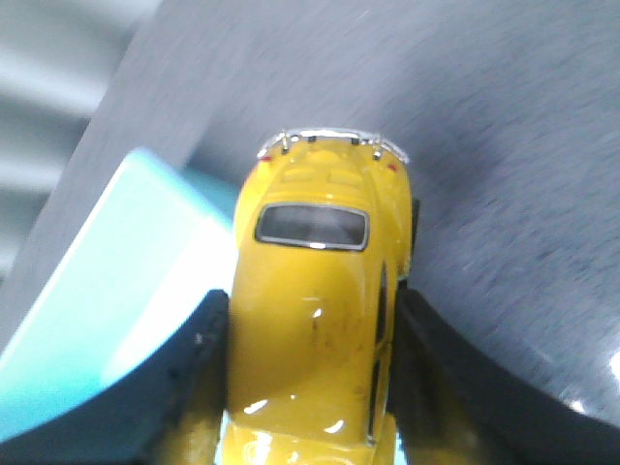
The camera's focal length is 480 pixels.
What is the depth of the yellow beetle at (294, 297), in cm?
10.4
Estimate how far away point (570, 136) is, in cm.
28.4
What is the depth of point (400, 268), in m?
0.122
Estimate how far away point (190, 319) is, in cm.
9.6
